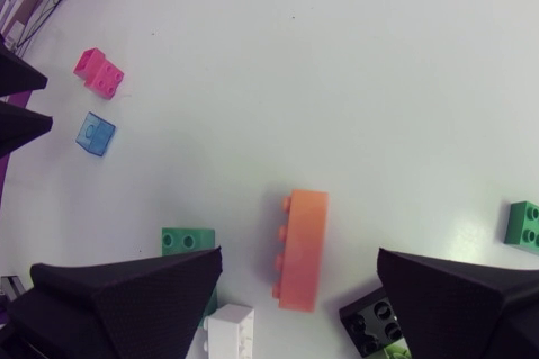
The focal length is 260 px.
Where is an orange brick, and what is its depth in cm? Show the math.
Position in the image: (302, 234)
Edges: (293, 309), (306, 190)
Apparent span = sqrt((306 - 293)^2 + (309 - 190)^2) = 120 px
True span: about 6.2 cm
Distance = focal length * true span / apparent span = 260 * 6.2 / 120 = 13.4 cm
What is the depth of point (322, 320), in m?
0.15
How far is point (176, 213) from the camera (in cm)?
16.7
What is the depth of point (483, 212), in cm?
14.7
